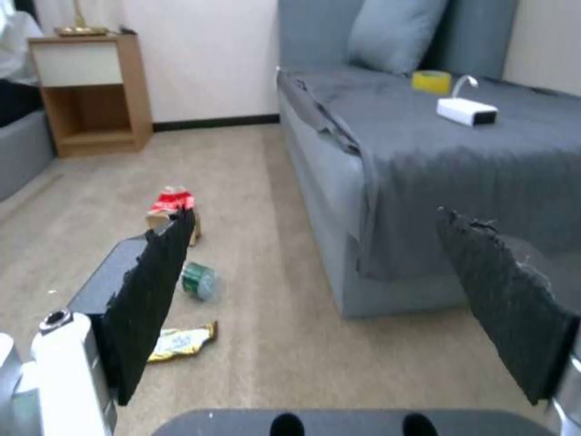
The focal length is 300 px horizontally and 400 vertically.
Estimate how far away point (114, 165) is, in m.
1.45
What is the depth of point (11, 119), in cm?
129.8
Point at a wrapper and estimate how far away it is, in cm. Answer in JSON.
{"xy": [182, 340], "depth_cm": 64.1}
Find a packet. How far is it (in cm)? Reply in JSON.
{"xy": [173, 198], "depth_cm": 108.3}
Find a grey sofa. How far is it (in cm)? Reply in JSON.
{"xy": [387, 182], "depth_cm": 50.5}
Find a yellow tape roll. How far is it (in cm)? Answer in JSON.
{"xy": [431, 81], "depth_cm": 93.7}
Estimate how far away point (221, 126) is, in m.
1.94
